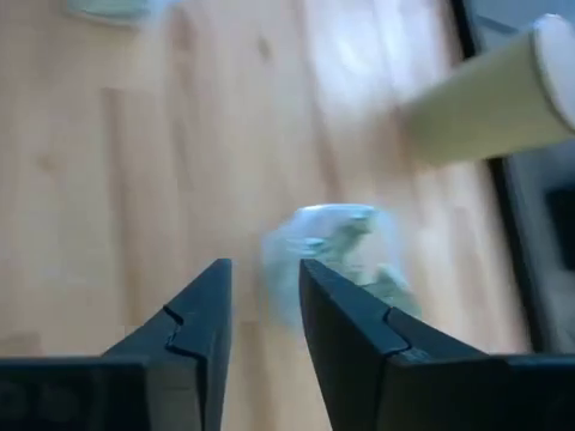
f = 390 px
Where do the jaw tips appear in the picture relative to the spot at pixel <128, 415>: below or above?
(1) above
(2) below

1

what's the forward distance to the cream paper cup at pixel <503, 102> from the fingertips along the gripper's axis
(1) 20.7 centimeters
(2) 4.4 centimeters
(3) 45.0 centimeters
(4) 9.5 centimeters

1

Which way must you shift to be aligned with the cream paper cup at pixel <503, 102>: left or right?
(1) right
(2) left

1

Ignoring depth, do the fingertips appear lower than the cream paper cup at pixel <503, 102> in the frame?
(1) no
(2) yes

2

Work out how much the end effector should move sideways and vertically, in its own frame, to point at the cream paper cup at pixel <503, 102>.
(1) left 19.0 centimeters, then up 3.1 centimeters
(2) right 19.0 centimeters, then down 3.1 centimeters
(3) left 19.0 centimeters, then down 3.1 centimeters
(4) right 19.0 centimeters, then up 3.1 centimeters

4

